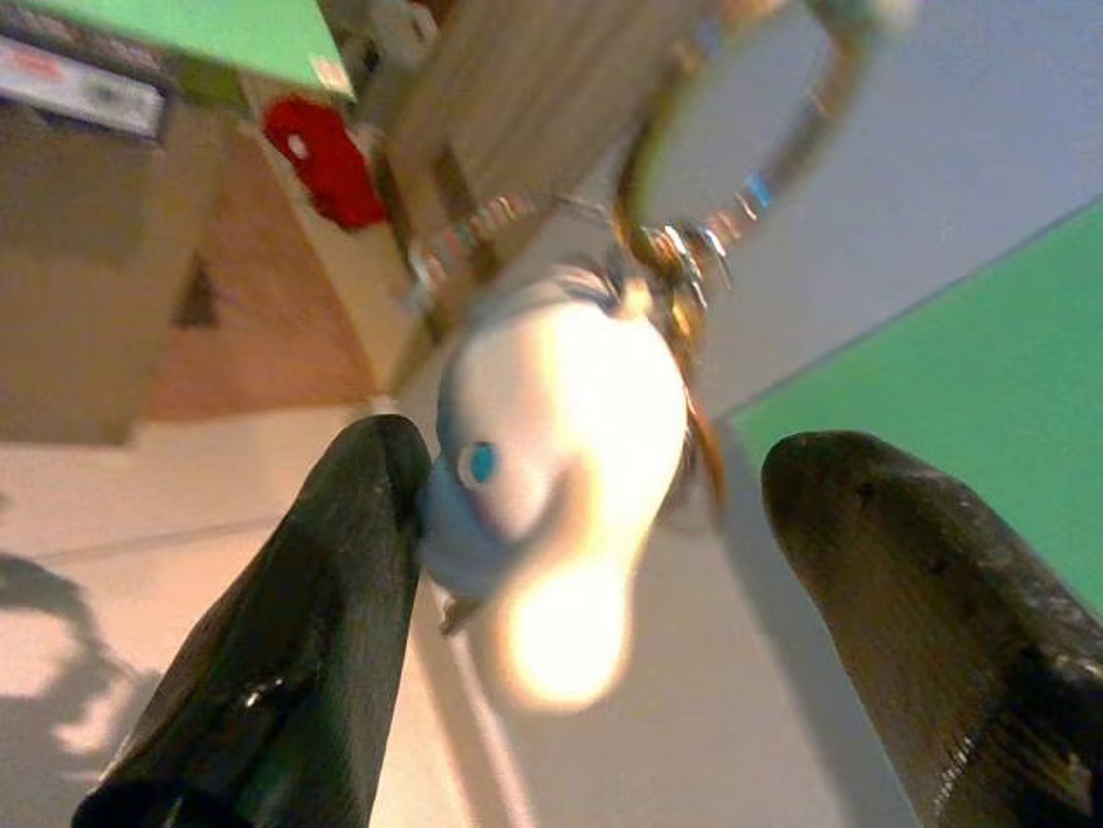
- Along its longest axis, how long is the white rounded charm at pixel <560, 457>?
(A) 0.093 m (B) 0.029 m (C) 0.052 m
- C
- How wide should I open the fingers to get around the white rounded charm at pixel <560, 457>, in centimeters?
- 2.8 cm.
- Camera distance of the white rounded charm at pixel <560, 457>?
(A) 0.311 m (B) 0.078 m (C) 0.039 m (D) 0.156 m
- B
